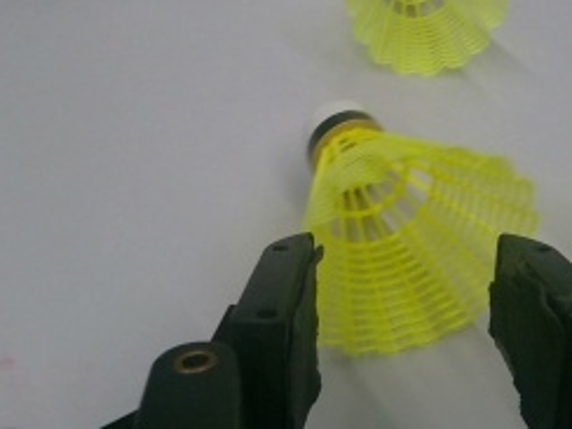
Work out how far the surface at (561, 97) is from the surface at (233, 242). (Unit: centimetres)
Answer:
They're about 15.2 centimetres apart.
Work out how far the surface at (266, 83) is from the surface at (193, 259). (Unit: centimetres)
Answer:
They're about 8.5 centimetres apart.
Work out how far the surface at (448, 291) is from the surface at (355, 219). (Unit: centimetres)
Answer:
They're about 3.8 centimetres apart.
